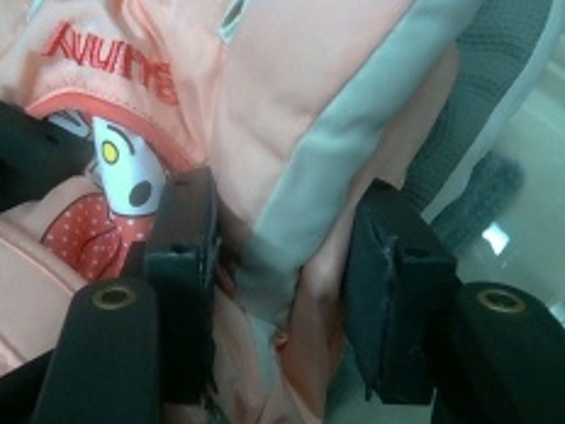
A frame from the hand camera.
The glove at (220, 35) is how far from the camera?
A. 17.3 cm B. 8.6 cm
B. 8.6 cm
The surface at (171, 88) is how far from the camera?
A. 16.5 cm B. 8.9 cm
B. 8.9 cm
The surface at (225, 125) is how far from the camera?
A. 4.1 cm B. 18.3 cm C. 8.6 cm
C. 8.6 cm
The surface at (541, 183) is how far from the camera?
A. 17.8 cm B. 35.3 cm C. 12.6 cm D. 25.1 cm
A. 17.8 cm
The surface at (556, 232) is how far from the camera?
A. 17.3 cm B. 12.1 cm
A. 17.3 cm
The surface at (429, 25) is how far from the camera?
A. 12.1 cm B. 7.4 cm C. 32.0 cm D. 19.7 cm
B. 7.4 cm
